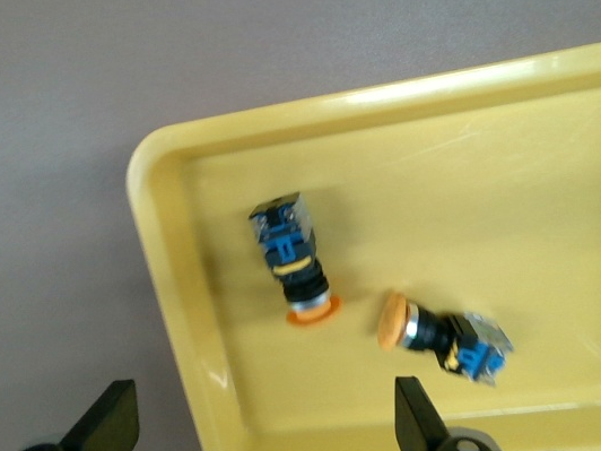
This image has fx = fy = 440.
Question: Please report the distance between the lens and the surface at [266, 141]. No need to be exact.
Answer: 0.27 m

Question: Range to the tray at [519, 180]? No need to be exact.
Answer: 0.27 m

Question: Hey, which is nearer the camera, the surface at [515, 69] or the surface at [124, 350]?
Answer: the surface at [515, 69]

Question: Between the surface at [124, 350] and the tray at [519, 180], how far is it? No need to be exact.
Answer: 0.30 m

Question: Quick one: depth of the surface at [578, 42]? No need to be exact.
Answer: 0.25 m

